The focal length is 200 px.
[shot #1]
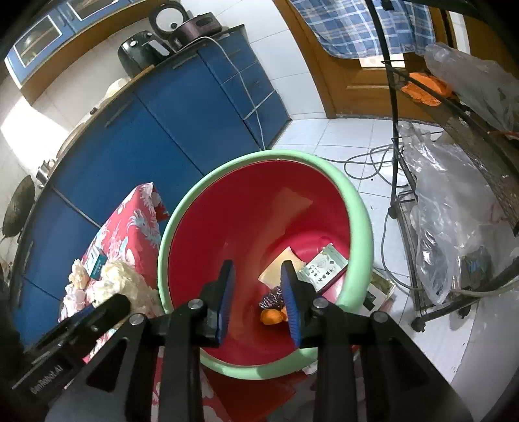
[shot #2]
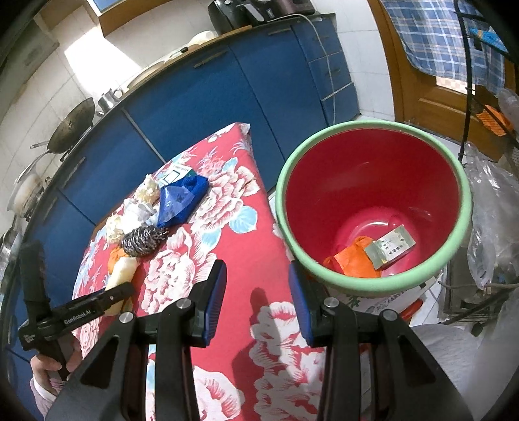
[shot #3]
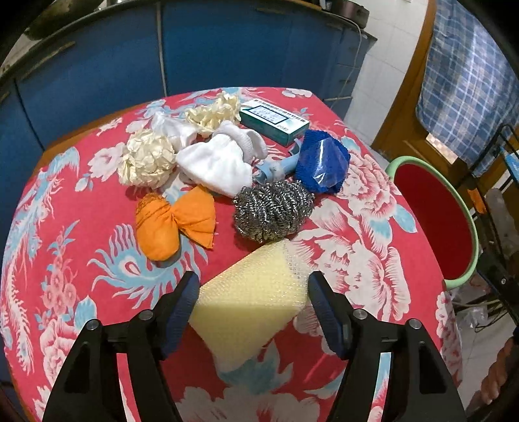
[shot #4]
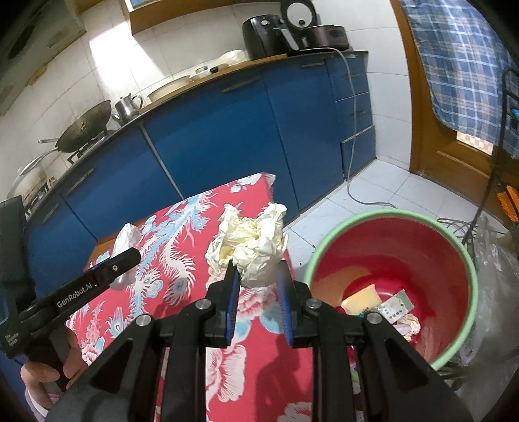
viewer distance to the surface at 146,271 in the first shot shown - 22.4 cm
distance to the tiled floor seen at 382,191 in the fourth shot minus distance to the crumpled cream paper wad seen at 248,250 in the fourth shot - 89.2 cm
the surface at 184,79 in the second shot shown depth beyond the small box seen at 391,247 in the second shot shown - 23.2 cm
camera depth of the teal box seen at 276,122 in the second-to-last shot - 21.4 cm
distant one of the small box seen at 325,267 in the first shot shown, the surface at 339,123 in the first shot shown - the surface at 339,123 in the first shot shown
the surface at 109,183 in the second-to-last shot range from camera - 17.5 cm
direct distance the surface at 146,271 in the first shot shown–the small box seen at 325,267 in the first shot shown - 29.4 cm
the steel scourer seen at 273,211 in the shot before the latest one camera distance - 12.8 cm
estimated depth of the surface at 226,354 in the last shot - 17.6 cm
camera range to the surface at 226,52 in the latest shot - 89.9 cm
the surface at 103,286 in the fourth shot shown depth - 11.3 cm
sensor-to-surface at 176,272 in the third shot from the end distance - 21.0 cm
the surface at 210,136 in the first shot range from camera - 88.7 cm
